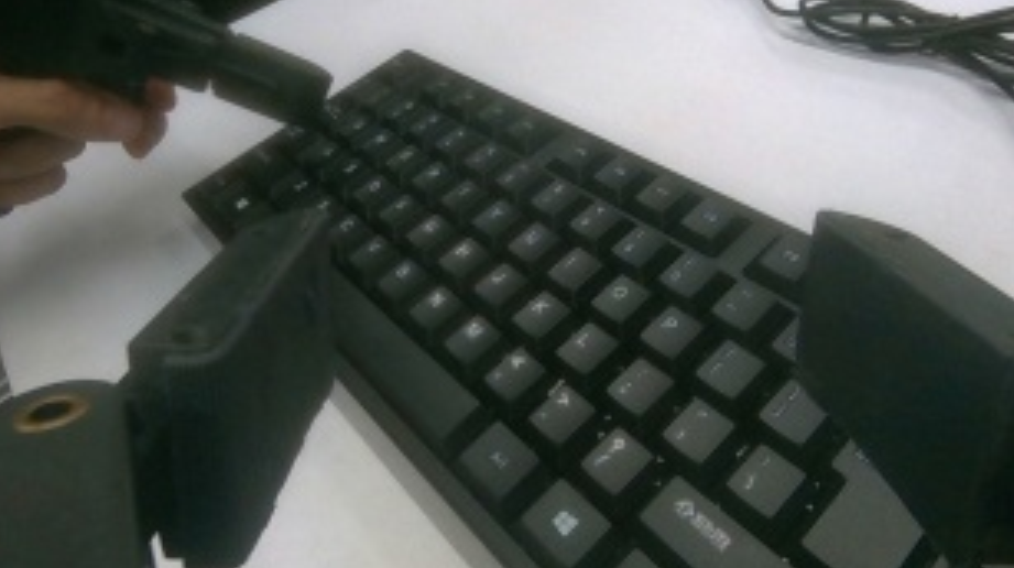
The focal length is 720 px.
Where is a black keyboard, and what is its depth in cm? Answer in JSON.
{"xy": [566, 302], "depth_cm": 21.8}
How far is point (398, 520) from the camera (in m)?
0.199
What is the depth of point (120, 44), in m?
0.240
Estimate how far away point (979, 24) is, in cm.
27.8
